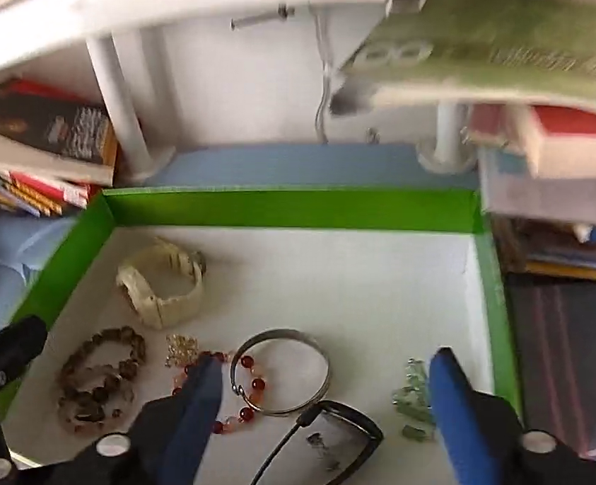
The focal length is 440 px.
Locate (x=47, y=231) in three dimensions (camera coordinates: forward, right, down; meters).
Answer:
(0.396, -0.259, -0.012)

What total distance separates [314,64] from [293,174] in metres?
0.12

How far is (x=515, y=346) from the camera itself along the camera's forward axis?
239 mm

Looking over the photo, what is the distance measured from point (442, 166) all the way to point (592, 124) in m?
0.22

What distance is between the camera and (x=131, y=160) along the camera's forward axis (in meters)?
0.46

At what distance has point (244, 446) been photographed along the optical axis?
222mm

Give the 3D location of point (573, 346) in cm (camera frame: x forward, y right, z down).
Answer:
(22.5, 17.0, 6.5)

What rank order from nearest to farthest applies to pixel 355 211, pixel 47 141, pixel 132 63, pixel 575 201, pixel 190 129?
pixel 575 201
pixel 355 211
pixel 47 141
pixel 132 63
pixel 190 129

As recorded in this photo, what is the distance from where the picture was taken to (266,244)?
1.000 feet

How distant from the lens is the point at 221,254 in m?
0.32

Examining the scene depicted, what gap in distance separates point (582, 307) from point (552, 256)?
41 millimetres

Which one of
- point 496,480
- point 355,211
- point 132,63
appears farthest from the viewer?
point 132,63

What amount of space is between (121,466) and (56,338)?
0.23 meters

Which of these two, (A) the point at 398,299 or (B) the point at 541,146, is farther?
(A) the point at 398,299

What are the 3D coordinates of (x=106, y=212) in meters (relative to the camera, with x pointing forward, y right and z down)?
(0.312, -0.148, -0.023)

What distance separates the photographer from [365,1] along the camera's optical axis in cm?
13.2

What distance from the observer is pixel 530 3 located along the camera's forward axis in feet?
0.77

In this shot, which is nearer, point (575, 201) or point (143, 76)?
point (575, 201)

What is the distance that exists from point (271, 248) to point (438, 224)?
4.54 inches

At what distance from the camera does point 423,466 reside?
0.20 meters

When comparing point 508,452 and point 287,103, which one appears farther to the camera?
point 287,103

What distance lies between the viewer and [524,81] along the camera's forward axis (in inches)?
6.37

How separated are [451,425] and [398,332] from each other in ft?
0.58
